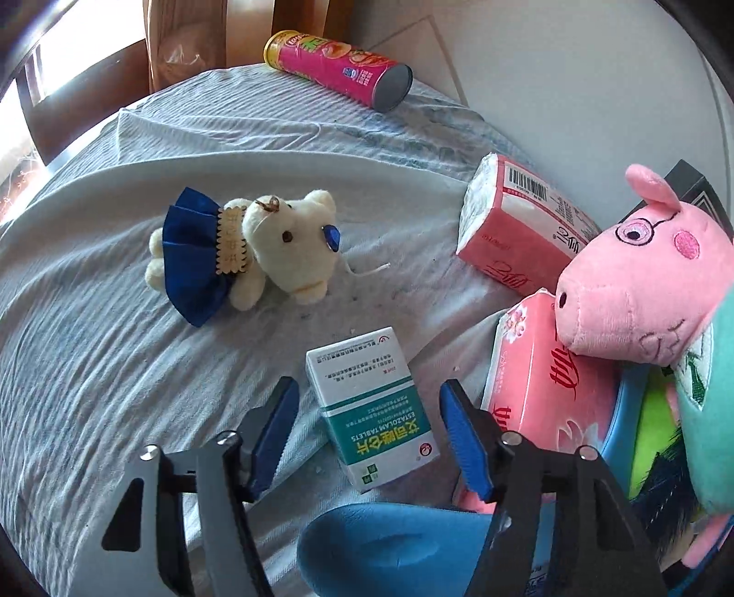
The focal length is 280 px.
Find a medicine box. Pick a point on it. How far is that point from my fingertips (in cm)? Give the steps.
Where the fingertips would meet: pixel (368, 389), depth ≈ 12.9 cm
Medicine box: pixel (369, 407), depth ≈ 9.9 cm
Forward = object depth - fingertip depth = 9.9 - 12.9 = -3.0 cm
Right of the fingertips ≈ 0.0 cm
Down from the fingertips ≈ -0.2 cm
Straight-line distance = sqrt(forward^2 + right^2 + down^2) = sqrt((-3.0)^2 + 0.0^2 + (-0.2)^2) = 3.0 cm
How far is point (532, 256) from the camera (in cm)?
15.0
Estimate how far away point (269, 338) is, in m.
0.140
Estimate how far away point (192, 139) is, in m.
0.192
